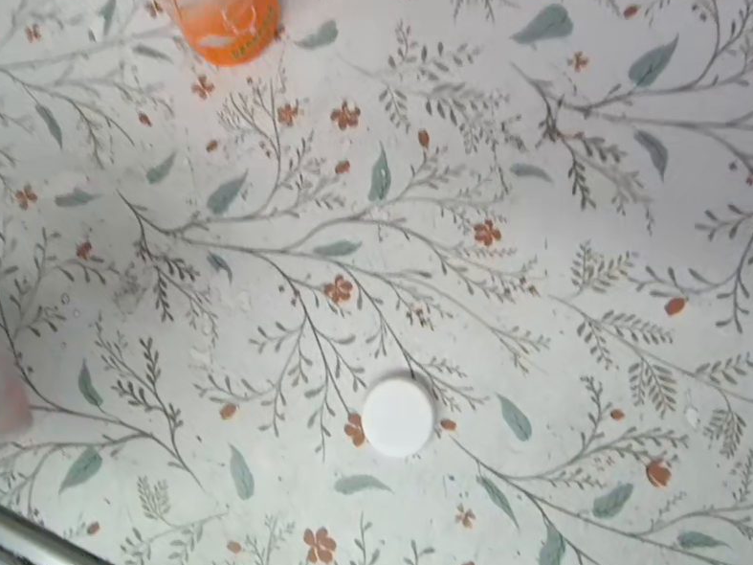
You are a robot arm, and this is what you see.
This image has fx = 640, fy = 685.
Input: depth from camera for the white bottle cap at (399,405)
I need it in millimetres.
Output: 352
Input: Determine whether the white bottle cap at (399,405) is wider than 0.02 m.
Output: Yes
